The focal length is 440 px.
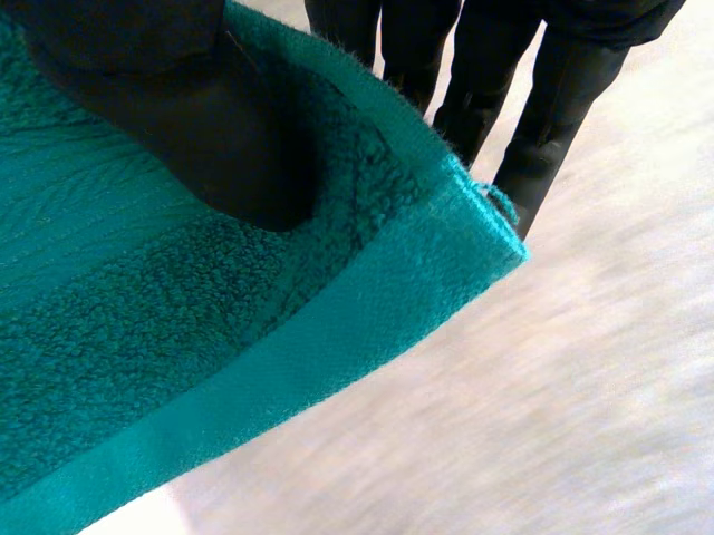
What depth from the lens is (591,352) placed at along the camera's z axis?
0.508m

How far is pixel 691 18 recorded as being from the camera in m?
0.481

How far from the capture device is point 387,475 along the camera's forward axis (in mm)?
526

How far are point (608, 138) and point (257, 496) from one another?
595 mm

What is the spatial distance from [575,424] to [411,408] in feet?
0.636

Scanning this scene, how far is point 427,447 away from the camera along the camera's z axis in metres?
0.522

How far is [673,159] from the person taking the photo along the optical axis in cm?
49.1

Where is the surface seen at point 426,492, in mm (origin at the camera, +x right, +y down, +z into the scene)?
(89, 276, 529)

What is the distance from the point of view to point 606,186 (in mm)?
498

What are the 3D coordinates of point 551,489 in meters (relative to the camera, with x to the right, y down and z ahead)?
(0.237, 0.271, 0.521)

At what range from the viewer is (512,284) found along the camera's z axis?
502 mm

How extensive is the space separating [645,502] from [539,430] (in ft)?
0.494

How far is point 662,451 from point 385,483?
1.069 feet

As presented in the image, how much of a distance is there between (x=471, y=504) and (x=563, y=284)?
287 mm

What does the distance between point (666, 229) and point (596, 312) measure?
12.3cm

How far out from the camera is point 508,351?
1.671 feet

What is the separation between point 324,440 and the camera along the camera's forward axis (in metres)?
0.521

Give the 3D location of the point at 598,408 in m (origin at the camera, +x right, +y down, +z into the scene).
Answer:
(0.287, 0.169, 0.510)
